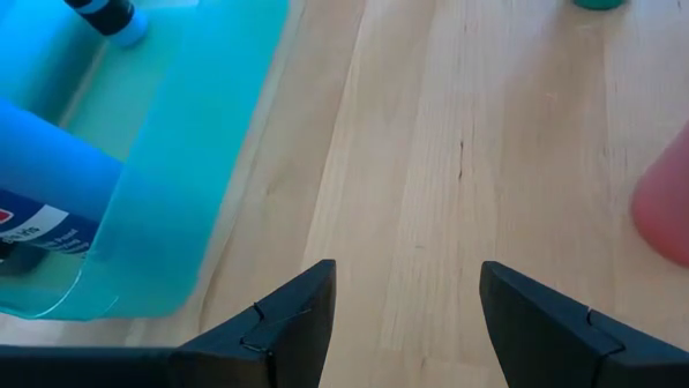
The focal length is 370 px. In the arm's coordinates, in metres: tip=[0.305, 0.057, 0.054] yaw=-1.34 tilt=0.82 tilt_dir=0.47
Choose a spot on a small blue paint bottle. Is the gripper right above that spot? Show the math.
Small blue paint bottle: at (111, 16)
Going straight down, the gripper lands at: (432, 314)
Offset right in the image ≈ -0.217 m
Offset up in the image ≈ 0.221 m
Image right, in the arm's axes = (cos(yaw), sin(yaw)) = (cos(-1.34), sin(-1.34)) = (0.229, -0.973)
Image up, in the arm's axes = (-sin(yaw), cos(yaw)) = (0.973, 0.229)
Move = offset right * image right + offset up * image up = -0.217 * (0.229, -0.973) + 0.221 * (0.973, 0.229) = (0.165, 0.262) m
New position = tip + move = (0.305, 0.057) + (0.165, 0.262) = (0.470, 0.319) m
Length of the move = sqrt(0.165^2 + 0.262^2) = 0.310 m
Lined up (within 0.02 m)? 0.310 >= 0.02, so no
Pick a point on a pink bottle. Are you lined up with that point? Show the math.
Pink bottle: at (686, 195)
Going straight down, the gripper lands at: (432, 314)
Offset right in the image ≈ 0.091 m
Offset up in the image ≈ 0.028 m
Image right, in the arm's axes = (cos(yaw), sin(yaw)) = (cos(-1.34), sin(-1.34)) = (0.229, -0.973)
Image up, in the arm's axes = (-sin(yaw), cos(yaw)) = (0.973, 0.229)
Move = offset right * image right + offset up * image up = 0.091 * (0.229, -0.973) + 0.028 * (0.973, 0.229) = (0.048, -0.082) m
New position = tip + move = (0.305, 0.057) + (0.048, -0.082) = (0.353, -0.025) m
Length of the move = sqrt(0.048^2 + (-0.082)^2) = 0.095 m
Lined up (within 0.02 m)? 0.095 >= 0.02, so no
